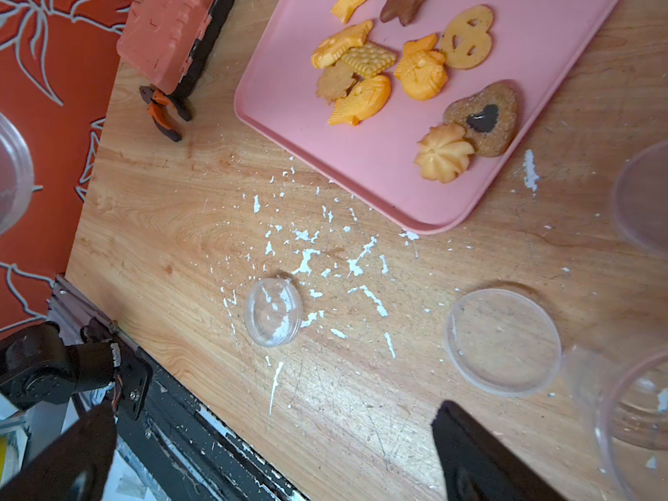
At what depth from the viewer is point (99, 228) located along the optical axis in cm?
55.6

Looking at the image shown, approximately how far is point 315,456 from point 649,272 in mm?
266

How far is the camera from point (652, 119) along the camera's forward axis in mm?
234

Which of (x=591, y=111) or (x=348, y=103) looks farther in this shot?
(x=348, y=103)

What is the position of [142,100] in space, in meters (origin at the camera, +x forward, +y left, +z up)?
(0.533, 0.346, 0.255)

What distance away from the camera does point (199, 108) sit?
450mm

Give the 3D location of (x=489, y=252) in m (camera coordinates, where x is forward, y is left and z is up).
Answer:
(0.264, -0.109, 0.000)

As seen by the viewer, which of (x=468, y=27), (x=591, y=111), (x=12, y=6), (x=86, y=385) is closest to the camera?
(x=591, y=111)

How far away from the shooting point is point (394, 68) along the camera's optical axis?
31.1 centimetres

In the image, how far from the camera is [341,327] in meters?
0.31

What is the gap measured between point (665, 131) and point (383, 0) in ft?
0.78

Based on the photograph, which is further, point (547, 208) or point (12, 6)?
point (12, 6)

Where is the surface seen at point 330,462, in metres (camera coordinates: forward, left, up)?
(0.299, 0.006, -0.171)

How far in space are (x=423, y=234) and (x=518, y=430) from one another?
136 millimetres

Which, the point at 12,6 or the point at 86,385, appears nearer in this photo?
the point at 86,385

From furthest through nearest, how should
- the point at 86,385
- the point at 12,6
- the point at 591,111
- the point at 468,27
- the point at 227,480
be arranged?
the point at 12,6, the point at 86,385, the point at 227,480, the point at 468,27, the point at 591,111

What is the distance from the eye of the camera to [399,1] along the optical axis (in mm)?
302

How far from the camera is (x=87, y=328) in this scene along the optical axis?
0.51m

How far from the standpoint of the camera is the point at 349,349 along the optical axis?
303 mm

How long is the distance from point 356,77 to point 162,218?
334 millimetres

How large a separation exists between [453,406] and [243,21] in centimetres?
49.4

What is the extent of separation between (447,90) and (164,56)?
0.37 meters

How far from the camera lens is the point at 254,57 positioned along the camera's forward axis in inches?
15.57
